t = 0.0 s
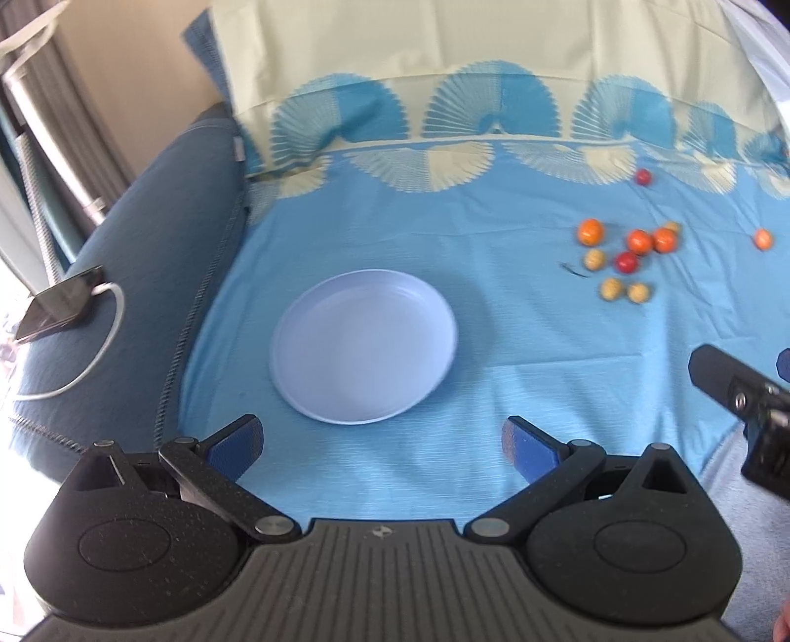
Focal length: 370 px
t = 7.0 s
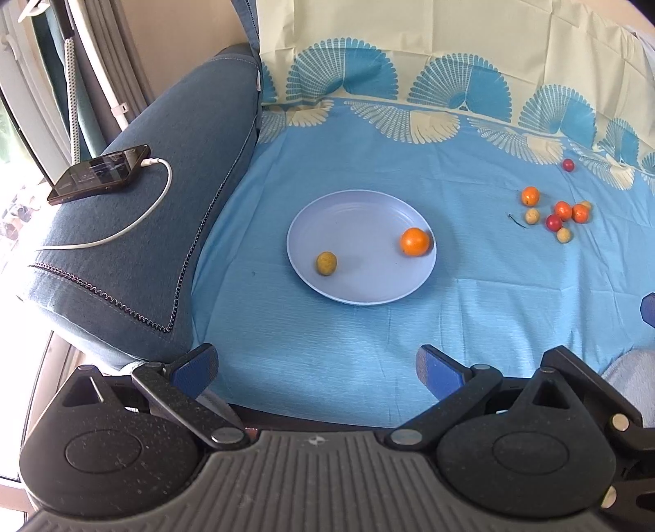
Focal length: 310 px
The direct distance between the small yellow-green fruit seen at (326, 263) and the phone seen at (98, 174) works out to 32.1 centimeters.
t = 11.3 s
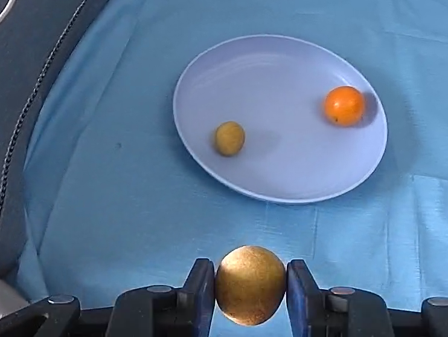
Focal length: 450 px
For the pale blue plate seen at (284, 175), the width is 19.9 centimeters.
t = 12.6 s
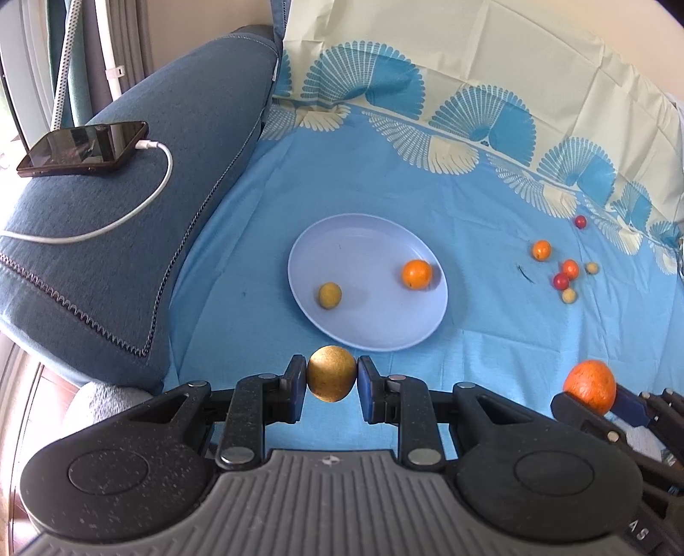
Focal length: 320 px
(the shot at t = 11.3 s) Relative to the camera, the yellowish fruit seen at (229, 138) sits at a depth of 38.4 centimeters.
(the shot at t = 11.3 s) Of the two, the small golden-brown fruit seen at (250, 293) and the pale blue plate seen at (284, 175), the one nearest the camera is the small golden-brown fruit.
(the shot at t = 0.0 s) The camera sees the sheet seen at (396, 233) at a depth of 51.3 centimeters.
